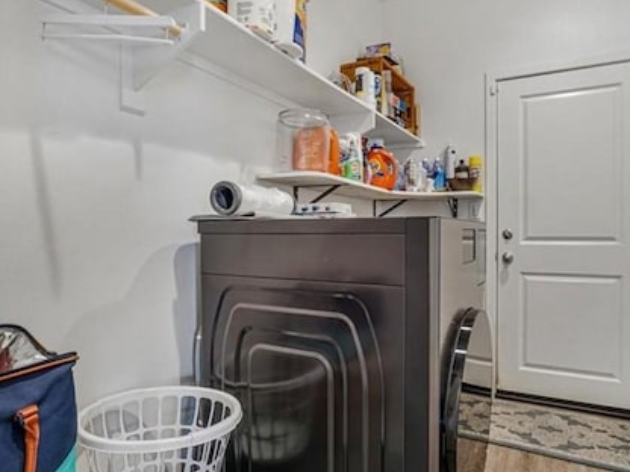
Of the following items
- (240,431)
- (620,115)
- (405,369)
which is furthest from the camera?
(620,115)

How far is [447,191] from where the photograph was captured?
273cm

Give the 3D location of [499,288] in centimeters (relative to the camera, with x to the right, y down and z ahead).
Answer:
(119, 34, 268)

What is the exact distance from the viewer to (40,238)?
1064mm

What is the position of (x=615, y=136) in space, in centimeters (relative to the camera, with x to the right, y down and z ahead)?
(174, -57, 239)

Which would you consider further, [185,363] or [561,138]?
[561,138]

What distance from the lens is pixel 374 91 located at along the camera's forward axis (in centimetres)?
222

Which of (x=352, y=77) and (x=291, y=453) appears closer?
(x=291, y=453)

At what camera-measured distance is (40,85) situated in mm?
1075

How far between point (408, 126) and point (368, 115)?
76 centimetres

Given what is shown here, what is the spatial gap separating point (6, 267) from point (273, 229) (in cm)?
61

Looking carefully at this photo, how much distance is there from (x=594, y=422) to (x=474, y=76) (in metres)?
2.22

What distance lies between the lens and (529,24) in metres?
2.64

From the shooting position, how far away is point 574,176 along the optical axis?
2.48 m

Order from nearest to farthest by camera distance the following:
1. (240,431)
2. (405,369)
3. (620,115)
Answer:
(405,369), (240,431), (620,115)

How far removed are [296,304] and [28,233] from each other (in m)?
0.65

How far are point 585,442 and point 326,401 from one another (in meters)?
1.76

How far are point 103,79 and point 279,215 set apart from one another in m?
0.61

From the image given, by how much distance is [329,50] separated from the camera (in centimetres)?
241

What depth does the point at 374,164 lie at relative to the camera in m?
2.38

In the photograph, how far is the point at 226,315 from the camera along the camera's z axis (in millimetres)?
1255

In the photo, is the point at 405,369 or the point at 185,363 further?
the point at 185,363

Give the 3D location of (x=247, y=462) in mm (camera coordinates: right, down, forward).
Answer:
(-191, 650, 1216)
